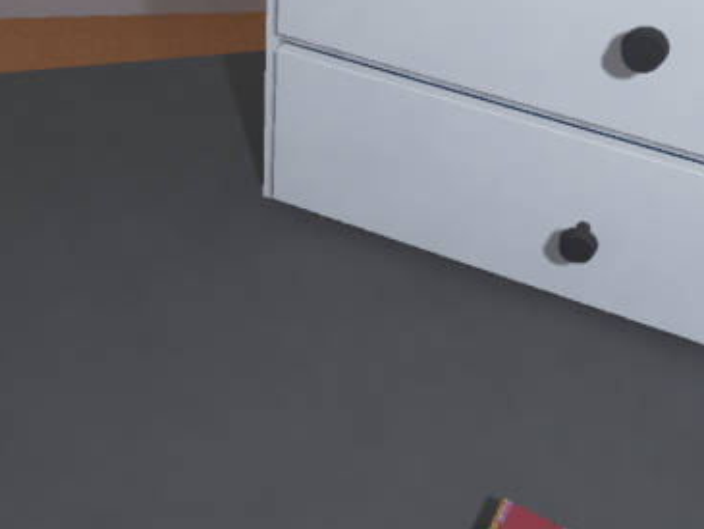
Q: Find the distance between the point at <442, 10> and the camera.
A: Approx. 56.7 cm
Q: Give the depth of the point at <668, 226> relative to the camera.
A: Approx. 60.4 cm
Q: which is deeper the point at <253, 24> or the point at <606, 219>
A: The point at <253, 24>
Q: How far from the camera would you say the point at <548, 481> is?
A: Approx. 57.5 cm
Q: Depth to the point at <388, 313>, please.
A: Approx. 67.0 cm
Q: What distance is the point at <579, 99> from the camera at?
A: Approx. 56.9 cm
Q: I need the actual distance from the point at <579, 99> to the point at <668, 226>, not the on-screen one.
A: Approx. 11.3 cm
